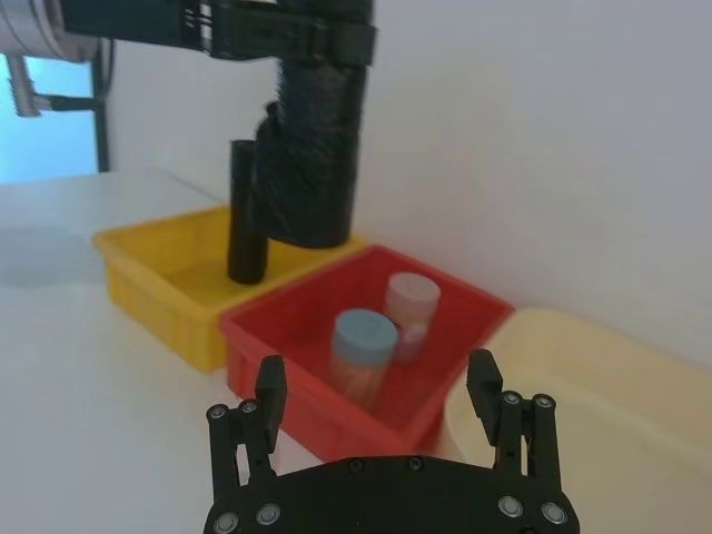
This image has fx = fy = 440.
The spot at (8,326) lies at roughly 392 mm from the camera.
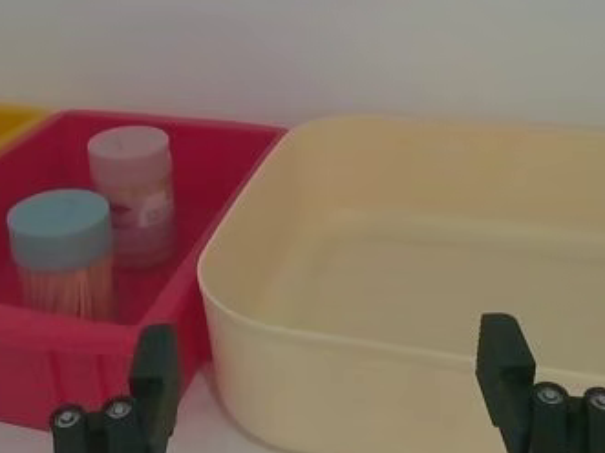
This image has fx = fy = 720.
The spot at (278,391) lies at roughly 308 mm from the camera.
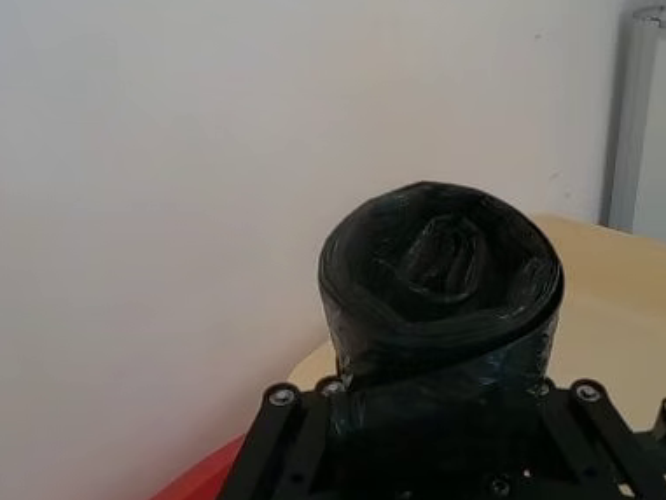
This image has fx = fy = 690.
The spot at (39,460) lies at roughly 396 mm from the camera.
